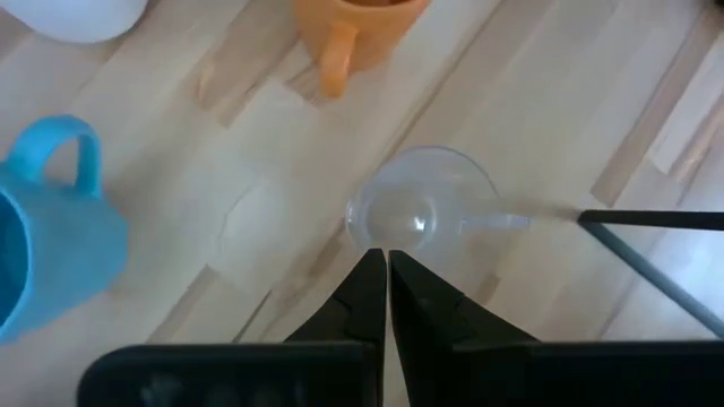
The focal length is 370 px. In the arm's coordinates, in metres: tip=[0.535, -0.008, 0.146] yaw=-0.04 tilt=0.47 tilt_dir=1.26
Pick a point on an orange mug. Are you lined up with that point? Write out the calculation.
Orange mug: pixel (353, 29)
Going straight down, the gripper lands at: (347, 246)
Error right in the image ≈ -0.006 m
Error up in the image ≈ 0.108 m
Image right, in the arm's axes = (cos(yaw), sin(yaw)) = (cos(-0.04), sin(-0.04)) = (0.999, -0.040)
Image up, in the arm's axes = (-sin(yaw), cos(yaw)) = (0.040, 0.999)
Move = error right * image right + error up * image up = -0.006 * (0.999, -0.040) + 0.108 * (0.040, 0.999) = (-0.002, 0.108) m
Target = tip + move = (0.535, -0.008) + (-0.002, 0.108) = (0.533, 0.100) m
Distance to move = sqrt((-0.002)^2 + 0.108^2) = 0.108 m
Lined up (within 0.02 m)? 0.108 >= 0.02, so no
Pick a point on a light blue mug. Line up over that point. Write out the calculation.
Light blue mug: pixel (63, 232)
Going straight down, the gripper lands at: (347, 246)
Error right in the image ≈ -0.133 m
Error up in the image ≈ 0.009 m
Image right, in the arm's axes = (cos(yaw), sin(yaw)) = (cos(-0.04), sin(-0.04)) = (0.999, -0.040)
Image up, in the arm's axes = (-sin(yaw), cos(yaw)) = (0.040, 0.999)
Move = error right * image right + error up * image up = -0.133 * (0.999, -0.040) + 0.009 * (0.040, 0.999) = (-0.133, 0.014) m
Target = tip + move = (0.535, -0.008) + (-0.133, 0.014) = (0.402, 0.006) m
Distance to move = sqrt((-0.133)^2 + 0.014^2) = 0.134 m
Lined up to begin with (within 0.02 m)? 0.134 >= 0.02, so no
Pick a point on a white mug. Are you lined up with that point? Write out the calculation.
White mug: pixel (86, 22)
Going straight down, the gripper lands at: (347, 246)
Error right in the image ≈ -0.154 m
Error up in the image ≈ 0.128 m
Image right, in the arm's axes = (cos(yaw), sin(yaw)) = (cos(-0.04), sin(-0.04)) = (0.999, -0.040)
Image up, in the arm's axes = (-sin(yaw), cos(yaw)) = (0.040, 0.999)
Move = error right * image right + error up * image up = -0.154 * (0.999, -0.040) + 0.128 * (0.040, 0.999) = (-0.149, 0.134) m
Target = tip + move = (0.535, -0.008) + (-0.149, 0.134) = (0.386, 0.126) m
Distance to move = sqrt((-0.149)^2 + 0.134^2) = 0.200 m
Lined up (within 0.02 m)? 0.200 >= 0.02, so no
